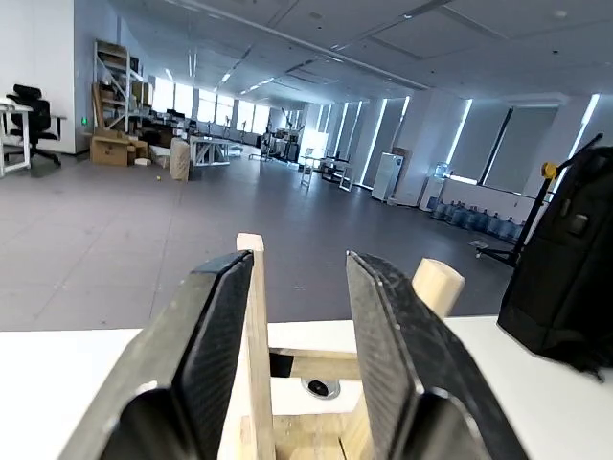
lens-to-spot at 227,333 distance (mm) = 72
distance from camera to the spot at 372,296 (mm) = 72
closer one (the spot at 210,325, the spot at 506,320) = spot at 210,325
